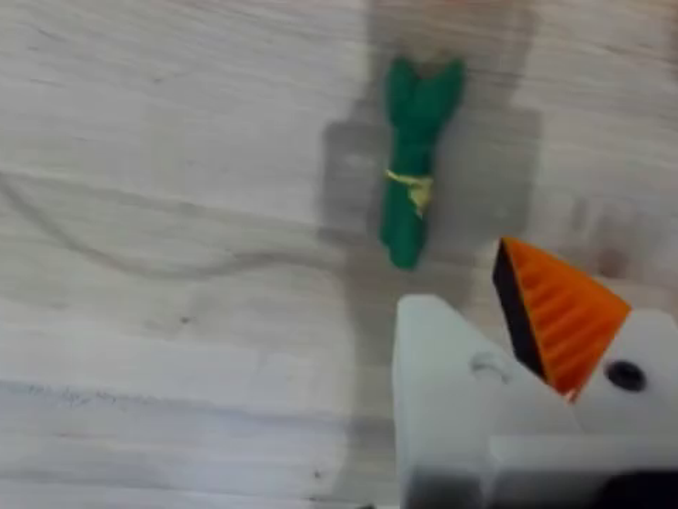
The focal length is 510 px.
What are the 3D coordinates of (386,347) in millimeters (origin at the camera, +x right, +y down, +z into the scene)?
(29, 56, 310)

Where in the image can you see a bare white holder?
(455, 396)

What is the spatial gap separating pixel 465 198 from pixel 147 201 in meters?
0.17

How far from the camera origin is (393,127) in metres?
0.25

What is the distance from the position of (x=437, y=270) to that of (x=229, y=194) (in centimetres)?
12.1

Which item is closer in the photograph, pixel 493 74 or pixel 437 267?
pixel 493 74

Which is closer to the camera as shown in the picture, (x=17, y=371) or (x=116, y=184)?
(x=116, y=184)

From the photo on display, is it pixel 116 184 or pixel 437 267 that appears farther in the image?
pixel 437 267

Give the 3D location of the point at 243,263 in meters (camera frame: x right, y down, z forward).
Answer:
(-0.052, 0.005, 0.285)

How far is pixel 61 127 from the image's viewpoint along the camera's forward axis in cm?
25.3

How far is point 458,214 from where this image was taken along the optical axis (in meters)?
0.28

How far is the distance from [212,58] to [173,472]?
0.26 metres

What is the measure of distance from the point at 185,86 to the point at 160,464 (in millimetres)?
236

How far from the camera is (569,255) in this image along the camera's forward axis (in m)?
0.29

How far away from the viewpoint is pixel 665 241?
28.8 centimetres

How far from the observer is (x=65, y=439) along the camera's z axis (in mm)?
328

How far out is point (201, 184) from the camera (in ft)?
0.87

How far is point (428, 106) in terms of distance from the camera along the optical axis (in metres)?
0.23
